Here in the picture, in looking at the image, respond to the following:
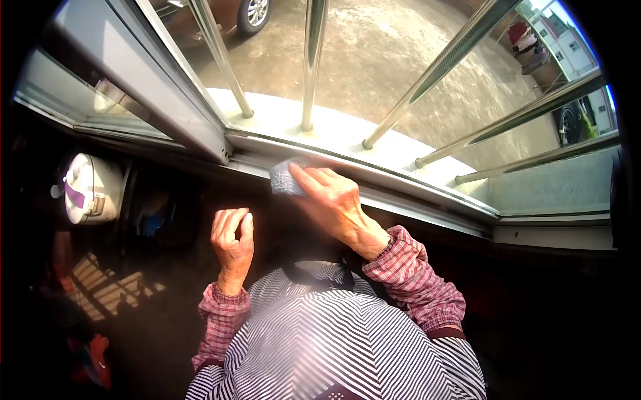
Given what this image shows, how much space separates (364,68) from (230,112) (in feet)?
5.311

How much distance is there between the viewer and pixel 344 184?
28.6 cm

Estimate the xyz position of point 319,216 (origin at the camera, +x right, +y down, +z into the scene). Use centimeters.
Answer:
(1.0, 2.4, 30.0)

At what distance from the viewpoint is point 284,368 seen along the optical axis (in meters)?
0.163

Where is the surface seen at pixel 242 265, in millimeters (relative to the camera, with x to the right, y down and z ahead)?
(-115, 108, 314)

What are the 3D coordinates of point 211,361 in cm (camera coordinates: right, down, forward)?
(-16.0, 25.7, 22.1)

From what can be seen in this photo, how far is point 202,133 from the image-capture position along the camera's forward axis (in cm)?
24.3

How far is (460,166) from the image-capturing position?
1.542 ft

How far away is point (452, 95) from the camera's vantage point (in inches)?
61.81

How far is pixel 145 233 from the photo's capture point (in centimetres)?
86.8

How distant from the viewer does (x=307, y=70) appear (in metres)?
1.472

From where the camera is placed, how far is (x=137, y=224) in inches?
28.61

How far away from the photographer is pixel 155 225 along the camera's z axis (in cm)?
88.4
